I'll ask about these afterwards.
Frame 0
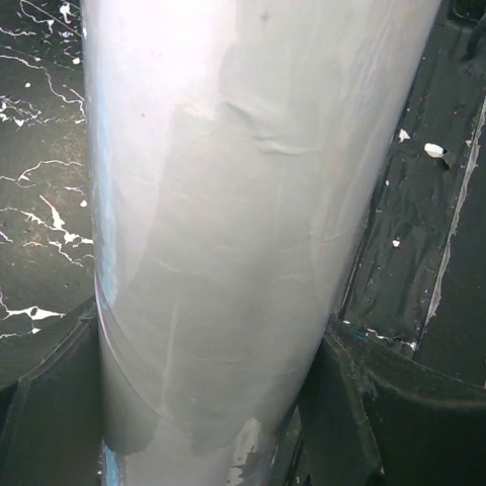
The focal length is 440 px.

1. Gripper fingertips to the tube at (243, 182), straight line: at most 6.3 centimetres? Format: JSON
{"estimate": false}
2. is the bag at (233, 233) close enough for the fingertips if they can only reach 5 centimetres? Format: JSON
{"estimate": false}
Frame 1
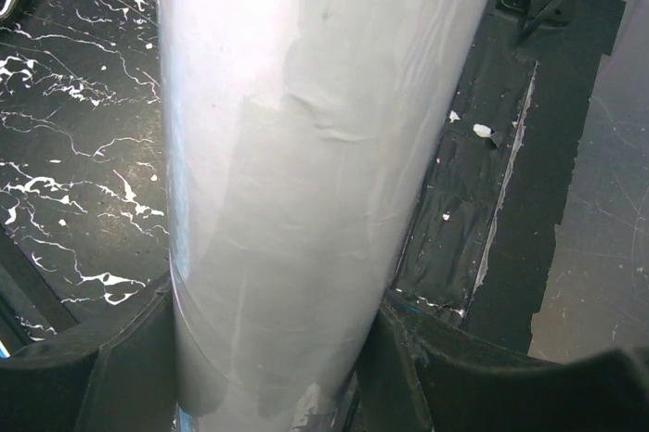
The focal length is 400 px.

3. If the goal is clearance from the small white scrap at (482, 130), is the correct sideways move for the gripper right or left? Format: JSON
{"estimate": "left"}
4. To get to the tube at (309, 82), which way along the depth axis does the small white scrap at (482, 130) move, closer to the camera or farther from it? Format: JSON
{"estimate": "closer"}
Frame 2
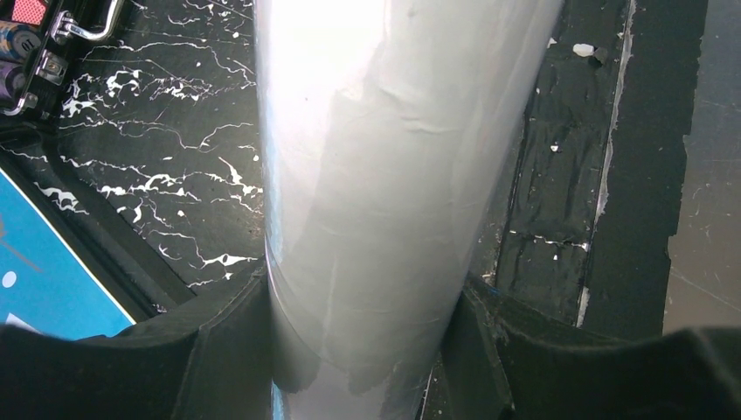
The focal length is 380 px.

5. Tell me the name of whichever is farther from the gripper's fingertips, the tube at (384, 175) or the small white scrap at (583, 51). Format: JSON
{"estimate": "small white scrap"}
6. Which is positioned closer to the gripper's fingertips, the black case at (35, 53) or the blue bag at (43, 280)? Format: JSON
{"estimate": "blue bag"}
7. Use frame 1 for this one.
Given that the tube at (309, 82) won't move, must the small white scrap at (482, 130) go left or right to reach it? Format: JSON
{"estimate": "left"}
